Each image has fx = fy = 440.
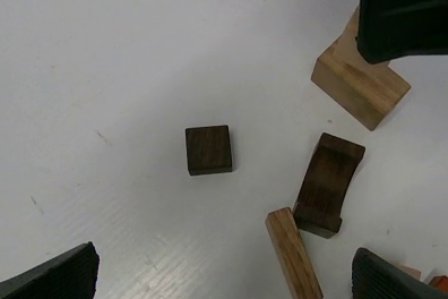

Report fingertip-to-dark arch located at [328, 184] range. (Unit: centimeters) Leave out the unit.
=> 16.3
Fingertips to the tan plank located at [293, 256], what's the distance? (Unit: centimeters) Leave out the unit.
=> 12.6
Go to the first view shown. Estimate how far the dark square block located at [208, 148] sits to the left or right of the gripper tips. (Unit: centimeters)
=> 1.6 left
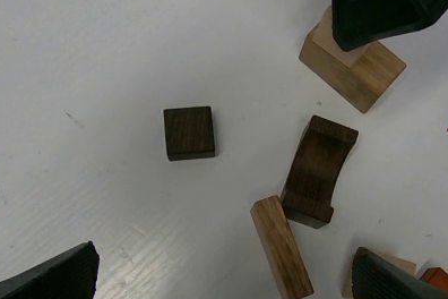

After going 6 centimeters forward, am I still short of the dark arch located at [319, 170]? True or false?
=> true
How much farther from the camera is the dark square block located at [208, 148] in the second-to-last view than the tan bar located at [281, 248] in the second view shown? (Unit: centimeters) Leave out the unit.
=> 4.9
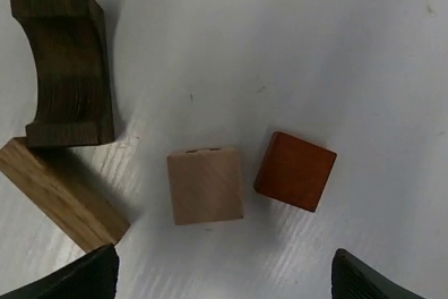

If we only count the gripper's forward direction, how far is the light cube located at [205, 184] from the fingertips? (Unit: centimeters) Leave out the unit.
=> 4.3
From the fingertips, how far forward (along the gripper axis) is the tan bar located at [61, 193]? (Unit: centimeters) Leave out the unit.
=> 3.5
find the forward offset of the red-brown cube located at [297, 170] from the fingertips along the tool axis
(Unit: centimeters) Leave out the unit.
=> 6.0
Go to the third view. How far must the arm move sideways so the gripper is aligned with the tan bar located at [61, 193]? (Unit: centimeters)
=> 6.7 left
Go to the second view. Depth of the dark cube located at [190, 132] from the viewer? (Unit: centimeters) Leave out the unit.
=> 27.3
